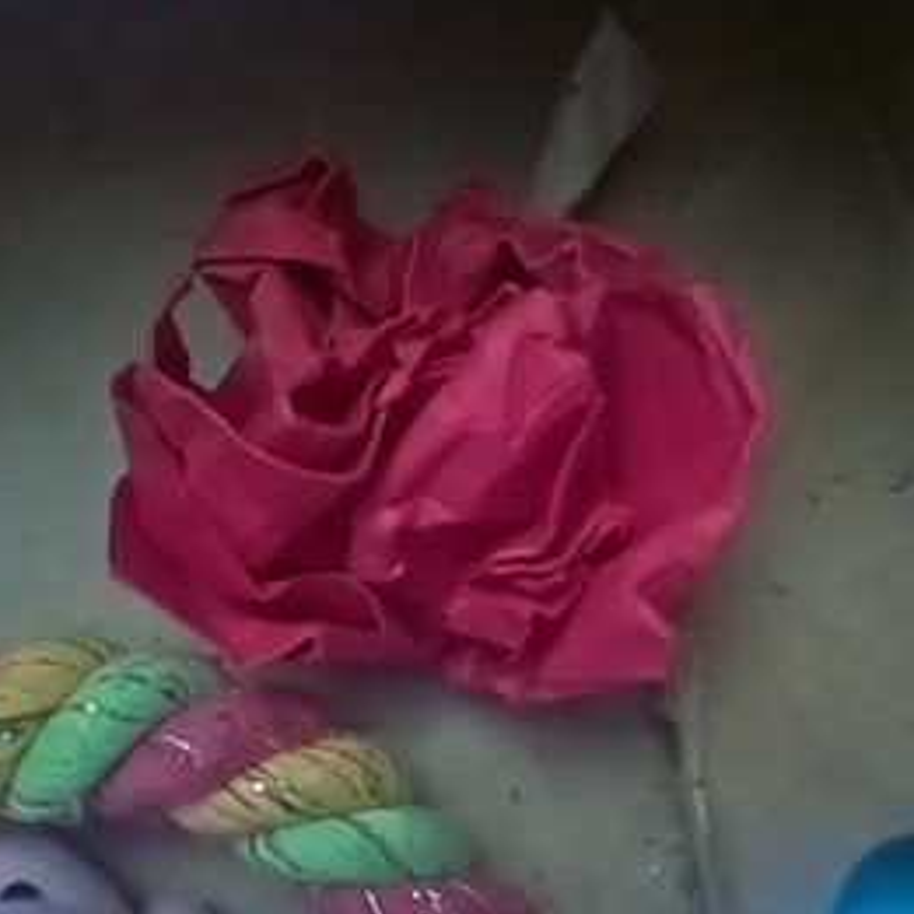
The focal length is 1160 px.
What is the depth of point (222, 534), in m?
0.103
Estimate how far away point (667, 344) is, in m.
0.108
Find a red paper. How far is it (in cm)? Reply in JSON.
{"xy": [471, 446], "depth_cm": 9.7}
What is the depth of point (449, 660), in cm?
12.4
